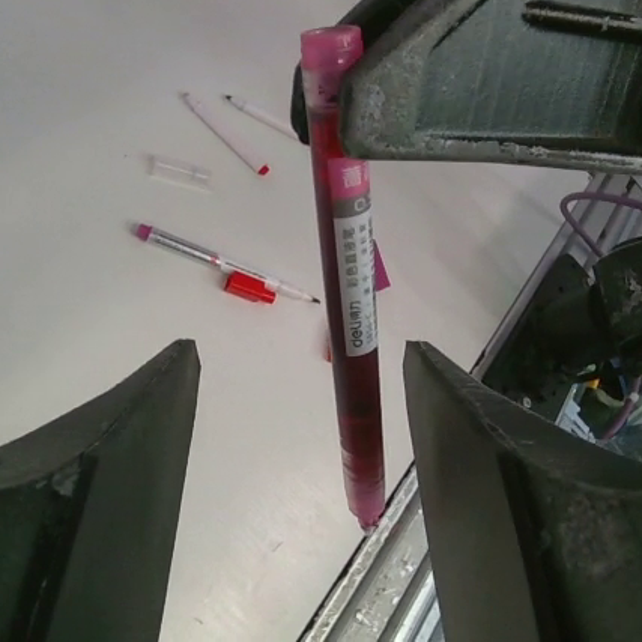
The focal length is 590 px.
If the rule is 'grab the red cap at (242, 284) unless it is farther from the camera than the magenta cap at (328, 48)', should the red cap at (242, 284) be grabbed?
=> no
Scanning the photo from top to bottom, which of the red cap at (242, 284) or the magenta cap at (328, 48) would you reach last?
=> the red cap
